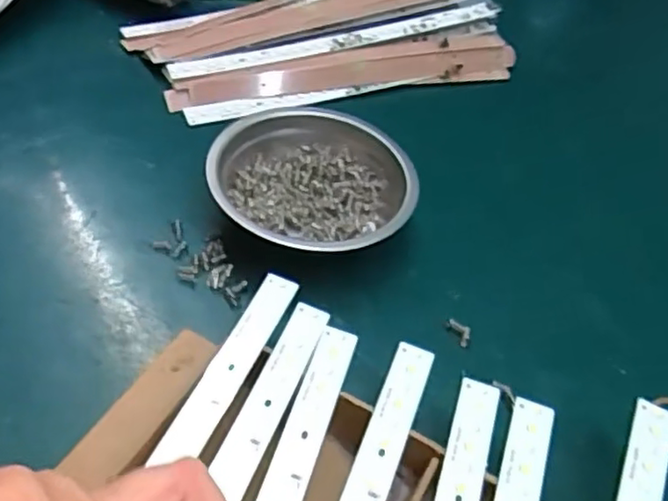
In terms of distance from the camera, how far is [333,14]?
549 mm

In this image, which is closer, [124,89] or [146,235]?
[146,235]

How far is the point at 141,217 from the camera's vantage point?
404mm

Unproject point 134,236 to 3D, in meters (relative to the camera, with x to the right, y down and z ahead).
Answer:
(-0.124, -0.008, 0.394)

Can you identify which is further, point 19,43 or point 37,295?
point 19,43

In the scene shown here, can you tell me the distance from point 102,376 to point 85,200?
0.130 metres

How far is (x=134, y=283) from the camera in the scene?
0.376 meters

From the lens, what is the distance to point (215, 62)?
0.502 meters

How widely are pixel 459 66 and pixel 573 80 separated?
11.7cm

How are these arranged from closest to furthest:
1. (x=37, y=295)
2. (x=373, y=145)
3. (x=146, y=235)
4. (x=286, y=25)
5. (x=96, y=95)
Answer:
(x=37, y=295), (x=146, y=235), (x=373, y=145), (x=96, y=95), (x=286, y=25)

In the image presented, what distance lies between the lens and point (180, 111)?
0.477 m

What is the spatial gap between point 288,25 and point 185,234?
0.759 feet

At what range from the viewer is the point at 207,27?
54.3 centimetres

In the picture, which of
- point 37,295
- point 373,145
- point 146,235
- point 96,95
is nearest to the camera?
point 37,295

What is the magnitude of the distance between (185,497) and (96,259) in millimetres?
233

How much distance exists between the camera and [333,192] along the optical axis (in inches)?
17.03

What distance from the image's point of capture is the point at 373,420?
11.76 inches

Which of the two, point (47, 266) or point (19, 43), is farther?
point (19, 43)

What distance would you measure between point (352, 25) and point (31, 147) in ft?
0.909

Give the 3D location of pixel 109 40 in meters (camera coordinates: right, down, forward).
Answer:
(-0.190, -0.177, 0.533)

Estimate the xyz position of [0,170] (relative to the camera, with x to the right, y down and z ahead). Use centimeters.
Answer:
(-22.2, -5.3, 41.7)

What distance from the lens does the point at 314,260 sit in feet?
1.319

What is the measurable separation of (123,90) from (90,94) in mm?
25
